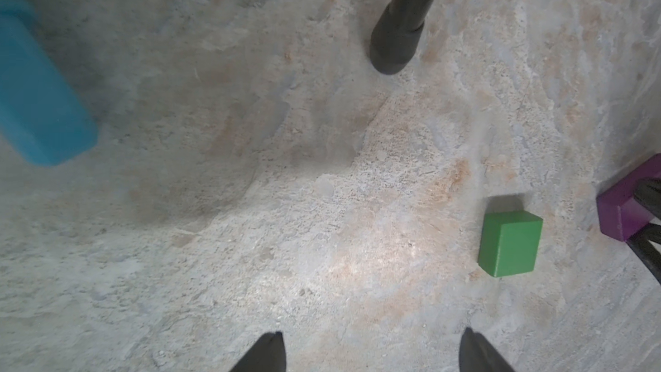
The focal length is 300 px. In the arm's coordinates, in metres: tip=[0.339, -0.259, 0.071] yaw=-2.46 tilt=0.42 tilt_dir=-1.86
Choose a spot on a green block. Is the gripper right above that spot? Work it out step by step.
Green block: pixel (514, 229)
Going straight down, the gripper lands at: (333, 256)
Gap right in the image ≈ 0.093 m
Gap up in the image ≈ 0.005 m
Image right, in the arm's axes = (cos(yaw), sin(yaw)) = (cos(-2.46), sin(-2.46)) = (-0.777, -0.630)
Image up, in the arm's axes = (-sin(yaw), cos(yaw)) = (0.630, -0.777)
Move = gap right × image right + gap up × image up = 0.093 × (-0.777, -0.630) + 0.005 × (0.630, -0.777) = (-0.069, -0.062) m
Goal = tip + move = (0.339, -0.259) + (-0.069, -0.062) = (0.270, -0.321) m
Distance to move = √((-0.069)² + (-0.062)²) = 0.093 m
Lined up (within 0.02 m)? 0.093 ≥ 0.02, so no
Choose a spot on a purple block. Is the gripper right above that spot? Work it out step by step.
Purple block: pixel (622, 215)
Going straight down, the gripper lands at: (333, 256)
Gap right in the image ≈ 0.179 m
Gap up in the image ≈ 0.002 m
Image right, in the arm's axes = (cos(yaw), sin(yaw)) = (cos(-2.46), sin(-2.46)) = (-0.777, -0.630)
Image up, in the arm's axes = (-sin(yaw), cos(yaw)) = (0.630, -0.777)
Move = gap right × image right + gap up × image up = 0.179 × (-0.777, -0.630) + 0.002 × (0.630, -0.777) = (-0.138, -0.114) m
Goal = tip + move = (0.339, -0.259) + (-0.138, -0.114) = (0.201, -0.373) m
Distance to move = √((-0.138)² + (-0.114)²) = 0.179 m
Lined up (within 0.02 m)? 0.179 ≥ 0.02, so no
